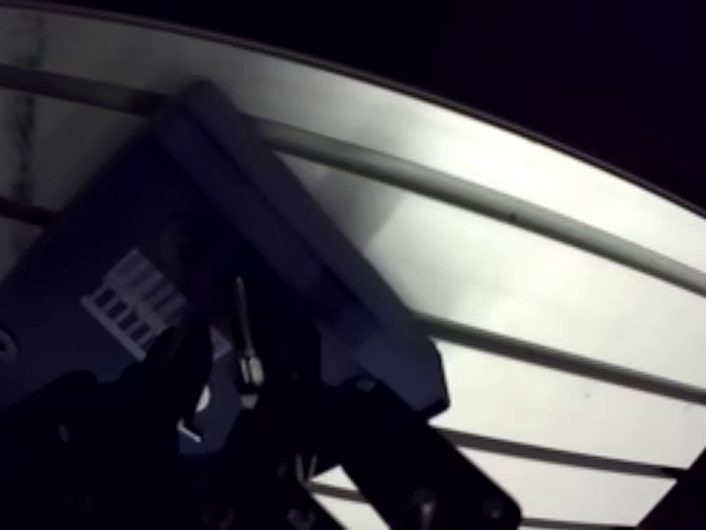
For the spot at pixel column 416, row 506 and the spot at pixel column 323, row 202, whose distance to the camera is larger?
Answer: The spot at pixel column 323, row 202.
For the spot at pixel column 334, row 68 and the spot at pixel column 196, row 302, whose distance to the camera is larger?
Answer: The spot at pixel column 196, row 302.
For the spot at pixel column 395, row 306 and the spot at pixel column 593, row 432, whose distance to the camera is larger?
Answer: The spot at pixel column 593, row 432.
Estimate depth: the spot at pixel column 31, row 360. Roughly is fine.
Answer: 8 inches.
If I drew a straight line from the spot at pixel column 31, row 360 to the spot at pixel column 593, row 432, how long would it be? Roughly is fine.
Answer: 10 inches.
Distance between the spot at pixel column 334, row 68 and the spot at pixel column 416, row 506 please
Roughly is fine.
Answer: 5 inches.
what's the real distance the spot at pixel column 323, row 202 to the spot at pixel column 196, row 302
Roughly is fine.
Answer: 2 inches.
